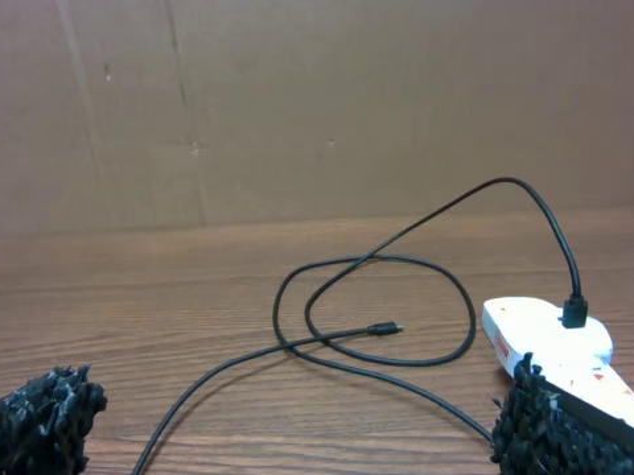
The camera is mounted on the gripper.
The side offset from the fingertips to the connector at (575, 309) works out to 0.185 metres to the right.
Projected onto the approach axis, the distance from the fingertips to the connector at (575, 309) comes to 0.170 metres.
